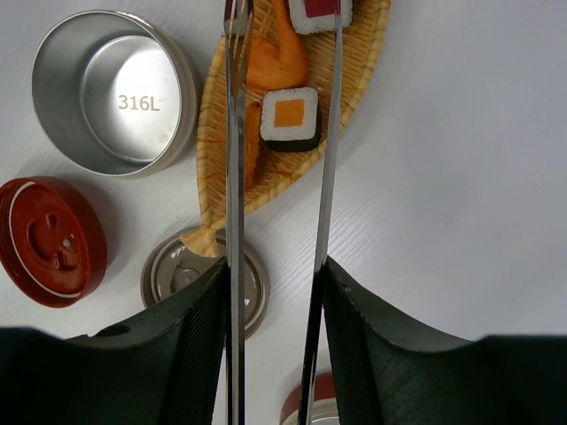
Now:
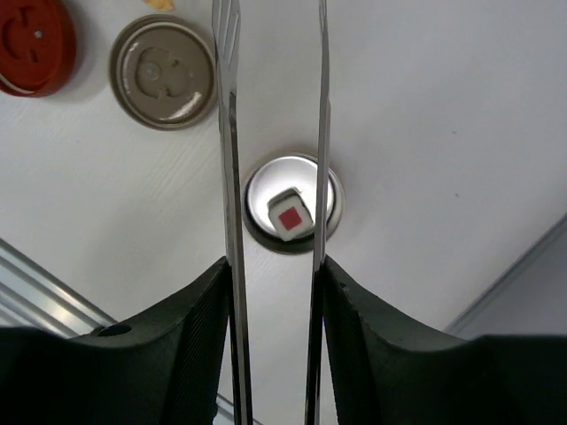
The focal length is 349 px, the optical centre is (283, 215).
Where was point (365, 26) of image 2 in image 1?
[452, 253]
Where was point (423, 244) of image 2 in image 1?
out of view
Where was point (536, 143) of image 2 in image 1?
out of view
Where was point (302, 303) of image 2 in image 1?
out of view
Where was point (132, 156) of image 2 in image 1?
hidden
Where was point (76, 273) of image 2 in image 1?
out of view
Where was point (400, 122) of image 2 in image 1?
hidden
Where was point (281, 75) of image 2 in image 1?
hidden
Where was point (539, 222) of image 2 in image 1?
out of view
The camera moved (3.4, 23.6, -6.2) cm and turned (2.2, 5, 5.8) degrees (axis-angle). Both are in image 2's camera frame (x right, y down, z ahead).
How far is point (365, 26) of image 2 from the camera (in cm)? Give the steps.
Match in image 1: (452, 253)
Lens distortion: small
Without the rotation = (452, 253) rotated by (-2.2, -5, -5.8) degrees = (420, 250)
Shift in y = 250 − 26 = 224 px
Pixels from centre = 250 − 215 = 35 px
Depth = (focal length × move down − pixels from centre × move ahead) / shift = (349 × 23.6 − 35 × (-6.2)) / 224 = (8236.4 − (-217)) / 224 = 8453.4 / 224 = 37.7 cm
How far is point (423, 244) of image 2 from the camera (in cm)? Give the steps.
Match in image 1: out of view, so can't triangulate
Depth by eye ≈ 42.9 cm
